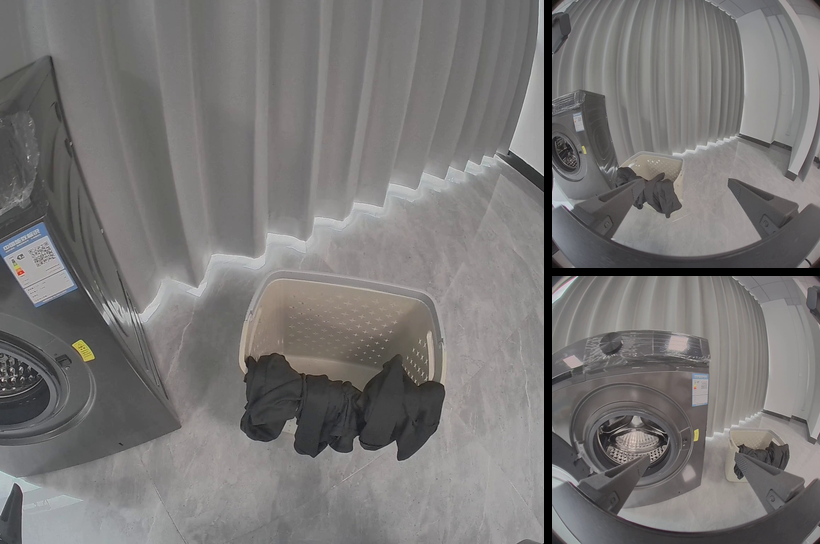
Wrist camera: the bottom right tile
> the depth at the point at column 757, row 378 in centimetres?
133.4 centimeters
> How far does the perforated drum @ column 634, row 443 lie from the point of view of this shot in centimetres?
52.3 centimeters
> Let me know the depth of the point at column 752, row 460. Use centimetres.
6.4 centimeters
> Is the point at column 690, row 426 nearer to the point the photo was taken from than the point at column 652, row 386?
no
